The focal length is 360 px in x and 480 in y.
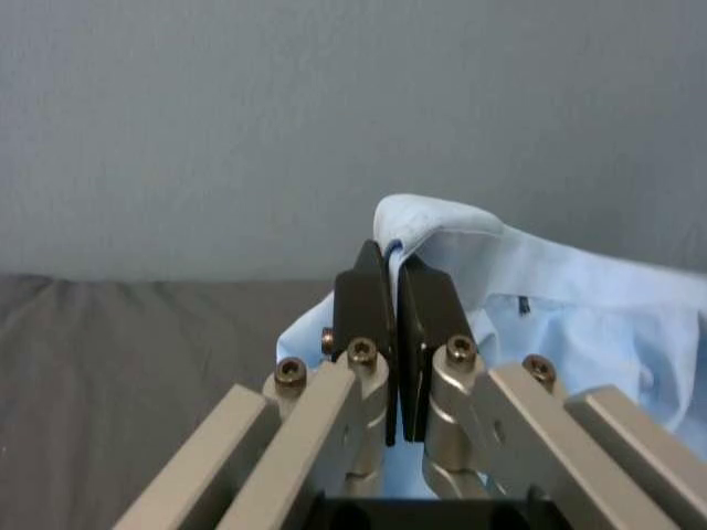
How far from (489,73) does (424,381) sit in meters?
0.365

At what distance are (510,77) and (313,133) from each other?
223 mm

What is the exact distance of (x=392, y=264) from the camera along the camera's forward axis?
0.435ft

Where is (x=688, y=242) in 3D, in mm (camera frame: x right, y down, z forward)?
(489, -28, 515)

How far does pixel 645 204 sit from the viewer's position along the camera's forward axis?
0.483 m

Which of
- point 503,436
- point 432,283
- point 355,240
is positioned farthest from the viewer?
point 355,240

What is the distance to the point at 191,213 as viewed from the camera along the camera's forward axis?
43.4 cm

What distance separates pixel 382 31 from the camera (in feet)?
1.183

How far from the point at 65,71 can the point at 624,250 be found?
0.699 meters

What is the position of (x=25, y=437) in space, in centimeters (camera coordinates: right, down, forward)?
(-27.9, 10.9, 30.6)

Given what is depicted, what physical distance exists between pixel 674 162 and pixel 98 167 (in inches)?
27.65

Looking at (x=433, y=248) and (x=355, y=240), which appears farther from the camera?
(x=355, y=240)

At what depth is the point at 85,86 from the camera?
347 millimetres

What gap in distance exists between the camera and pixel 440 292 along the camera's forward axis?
0.115 m

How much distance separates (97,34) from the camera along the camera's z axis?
1.083 ft

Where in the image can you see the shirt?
(551,308)

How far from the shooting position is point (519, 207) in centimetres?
46.6

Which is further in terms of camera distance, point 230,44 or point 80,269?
point 80,269
